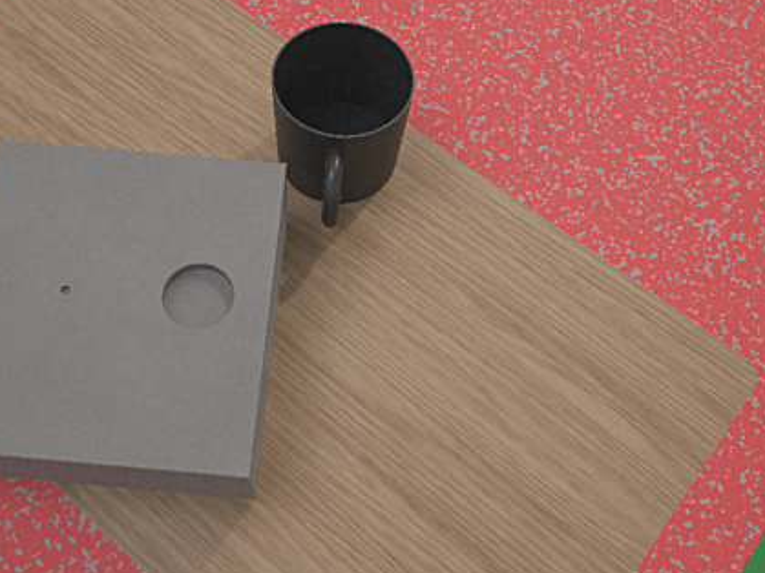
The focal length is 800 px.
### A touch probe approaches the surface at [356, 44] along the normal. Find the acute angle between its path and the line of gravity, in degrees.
89

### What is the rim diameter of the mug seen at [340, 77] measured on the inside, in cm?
8.1

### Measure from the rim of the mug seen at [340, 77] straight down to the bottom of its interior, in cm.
7.2

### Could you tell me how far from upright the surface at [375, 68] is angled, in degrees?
2

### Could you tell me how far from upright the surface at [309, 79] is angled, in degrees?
2

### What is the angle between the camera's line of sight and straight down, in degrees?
25

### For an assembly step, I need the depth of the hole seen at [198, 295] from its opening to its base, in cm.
0.8

